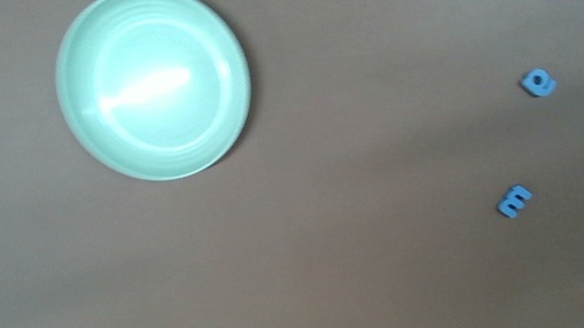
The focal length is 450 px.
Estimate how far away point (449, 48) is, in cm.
48.9
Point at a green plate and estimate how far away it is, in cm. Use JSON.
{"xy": [154, 71], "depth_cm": 48.3}
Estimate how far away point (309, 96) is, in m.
0.499
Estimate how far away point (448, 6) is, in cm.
47.7
